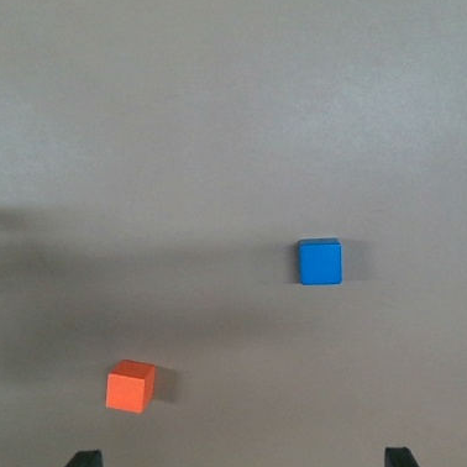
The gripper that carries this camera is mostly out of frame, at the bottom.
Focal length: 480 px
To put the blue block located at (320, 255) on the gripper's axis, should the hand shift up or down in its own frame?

up

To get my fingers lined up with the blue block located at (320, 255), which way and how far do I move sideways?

right 2.7 in

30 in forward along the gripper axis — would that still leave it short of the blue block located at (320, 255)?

no

